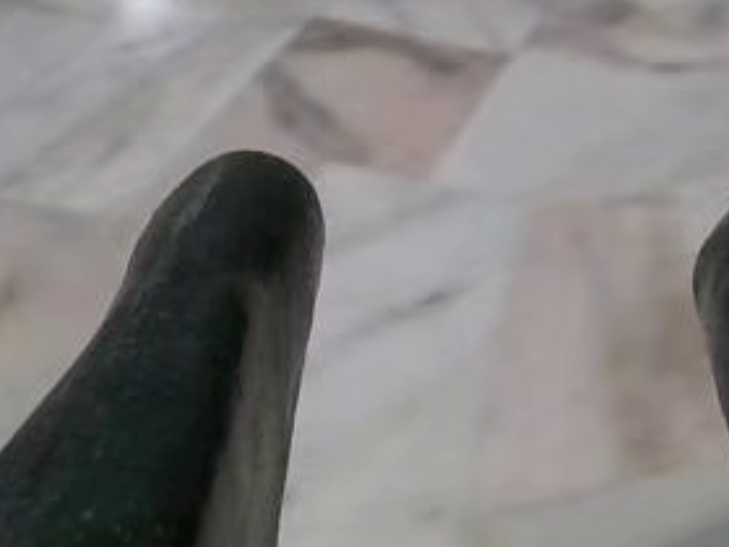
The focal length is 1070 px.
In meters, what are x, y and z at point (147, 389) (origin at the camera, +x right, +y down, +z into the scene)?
(-0.013, 0.007, 0.065)

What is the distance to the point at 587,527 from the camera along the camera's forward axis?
2.915 ft

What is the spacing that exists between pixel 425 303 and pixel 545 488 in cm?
23.4

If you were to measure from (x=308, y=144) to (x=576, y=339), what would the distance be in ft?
1.43

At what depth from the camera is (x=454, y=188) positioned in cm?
116.1

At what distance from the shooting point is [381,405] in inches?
39.43

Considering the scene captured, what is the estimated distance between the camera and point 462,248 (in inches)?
43.34

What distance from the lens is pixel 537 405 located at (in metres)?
0.96

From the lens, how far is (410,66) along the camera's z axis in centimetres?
132.2

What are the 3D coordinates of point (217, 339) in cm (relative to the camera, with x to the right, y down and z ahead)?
(-1.0, 0.4, 7.0)

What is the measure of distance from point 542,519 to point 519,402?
0.11m

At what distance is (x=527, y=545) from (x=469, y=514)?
56 mm

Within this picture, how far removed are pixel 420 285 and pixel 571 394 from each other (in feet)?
0.66

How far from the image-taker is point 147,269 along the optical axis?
0.263 ft

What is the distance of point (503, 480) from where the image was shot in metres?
0.93

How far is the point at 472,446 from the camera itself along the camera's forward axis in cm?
95.6

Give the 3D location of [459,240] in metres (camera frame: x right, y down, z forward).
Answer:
(0.100, -0.034, 1.110)
